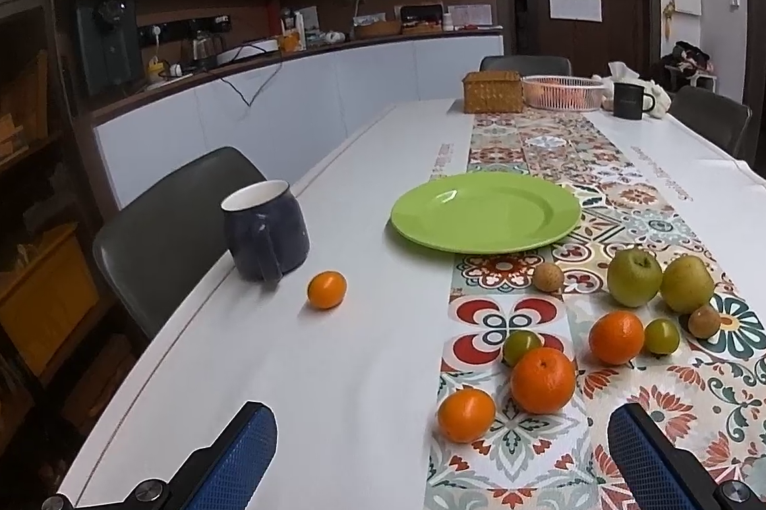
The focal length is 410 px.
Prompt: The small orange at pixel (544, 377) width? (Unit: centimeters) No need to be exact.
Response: The small orange at pixel (544, 377): about 4 centimeters.

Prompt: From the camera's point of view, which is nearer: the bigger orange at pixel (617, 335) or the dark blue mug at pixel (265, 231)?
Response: The bigger orange is nearer.

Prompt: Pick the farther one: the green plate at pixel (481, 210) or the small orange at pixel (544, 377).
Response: The green plate is deeper.

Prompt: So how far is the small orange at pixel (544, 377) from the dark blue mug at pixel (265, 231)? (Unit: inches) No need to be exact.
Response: approx 11 inches

